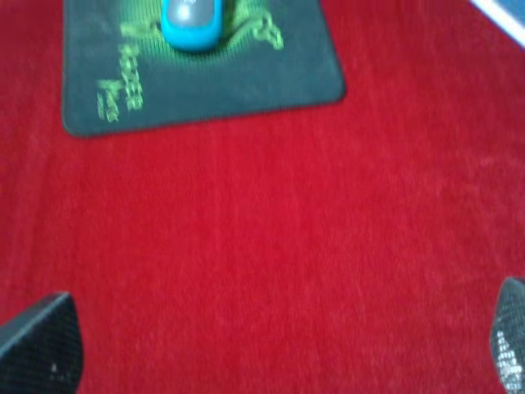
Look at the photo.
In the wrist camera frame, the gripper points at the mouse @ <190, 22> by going up.
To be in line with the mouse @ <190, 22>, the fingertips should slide 6.9 centimeters to the left.
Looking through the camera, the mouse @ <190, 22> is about 43.9 centimeters away.
